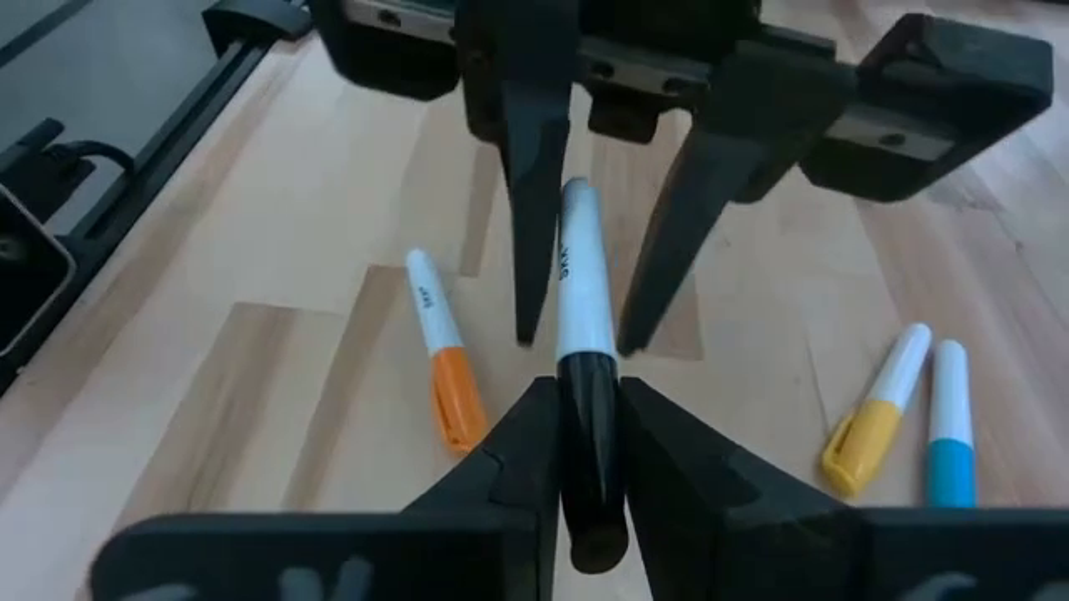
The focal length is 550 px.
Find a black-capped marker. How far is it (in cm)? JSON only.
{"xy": [588, 381], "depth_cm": 9.9}
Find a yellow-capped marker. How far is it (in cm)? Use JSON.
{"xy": [862, 436], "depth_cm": 18.1}
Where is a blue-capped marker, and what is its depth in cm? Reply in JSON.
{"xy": [952, 469], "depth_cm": 17.6}
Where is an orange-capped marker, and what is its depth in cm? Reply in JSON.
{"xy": [455, 391], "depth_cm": 17.7}
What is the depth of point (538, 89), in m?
0.127
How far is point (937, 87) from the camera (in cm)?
12.4
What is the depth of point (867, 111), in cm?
13.9
